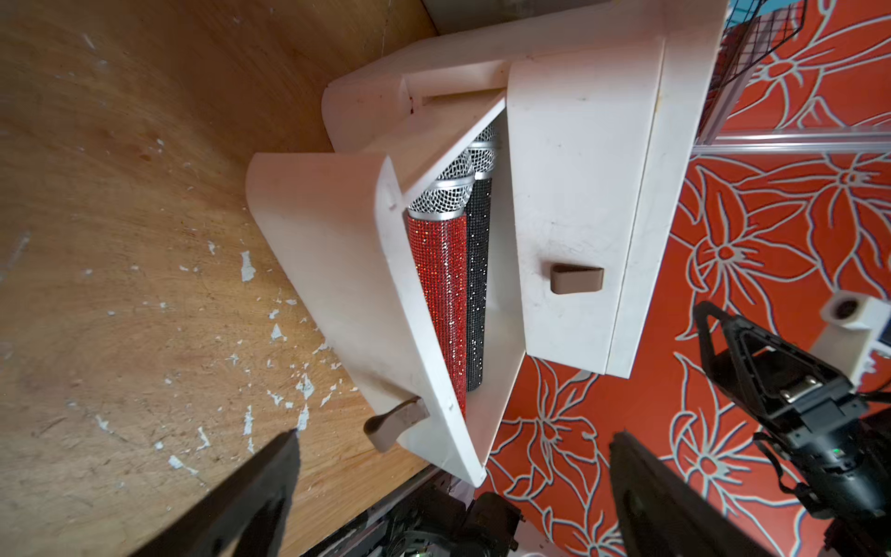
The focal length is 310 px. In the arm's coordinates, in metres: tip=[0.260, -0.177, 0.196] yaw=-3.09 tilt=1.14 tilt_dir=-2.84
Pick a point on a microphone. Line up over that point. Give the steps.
Microphone: at (437, 221)
Going straight down, the gripper lands at: (151, 334)
Gap right in the image ≈ 0.102 m
Gap up in the image ≈ 0.053 m
Image right, in the arm's axes = (cos(yaw), sin(yaw)) = (cos(-3.09), sin(-3.09)) = (-0.999, -0.052)
Image up, in the arm's axes = (-sin(yaw), cos(yaw)) = (0.052, -0.999)
Move = gap right × image right + gap up × image up = 0.102 × (-0.999, -0.052) + 0.053 × (0.052, -0.999) = (-0.099, -0.058) m
New position = tip + move = (0.260, -0.177) + (-0.099, -0.058) = (0.161, -0.235) m
Distance to move = √((-0.099)² + (-0.058)²) = 0.115 m
Lined up before moving (within 0.02 m)? 0.115 ≥ 0.02, so no
